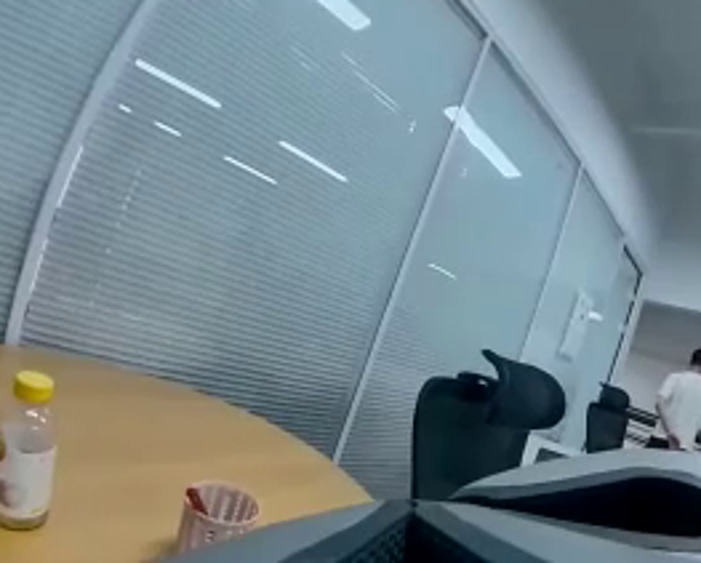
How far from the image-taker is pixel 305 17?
44.89 inches

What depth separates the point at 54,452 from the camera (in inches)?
15.76

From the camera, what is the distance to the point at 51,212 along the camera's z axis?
2.906 ft

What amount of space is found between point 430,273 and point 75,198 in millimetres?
1239

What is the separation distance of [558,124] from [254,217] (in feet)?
5.643

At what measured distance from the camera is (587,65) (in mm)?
2090

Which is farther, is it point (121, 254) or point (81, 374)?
point (121, 254)

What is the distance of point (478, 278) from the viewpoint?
181.3cm

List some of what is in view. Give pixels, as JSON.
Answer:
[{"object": "pen holder", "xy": [217, 513]}]

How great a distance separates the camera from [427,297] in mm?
1643

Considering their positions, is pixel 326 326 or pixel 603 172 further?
pixel 603 172

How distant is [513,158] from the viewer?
5.911ft

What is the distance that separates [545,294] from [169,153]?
80.57 inches

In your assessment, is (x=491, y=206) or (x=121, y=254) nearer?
(x=121, y=254)

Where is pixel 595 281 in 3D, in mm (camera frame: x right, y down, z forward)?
(1800, -17, 2626)

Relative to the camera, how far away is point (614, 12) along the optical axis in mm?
2141

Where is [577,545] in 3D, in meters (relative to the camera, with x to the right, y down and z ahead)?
(0.044, 0.054, 0.063)

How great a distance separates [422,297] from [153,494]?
1.266 metres
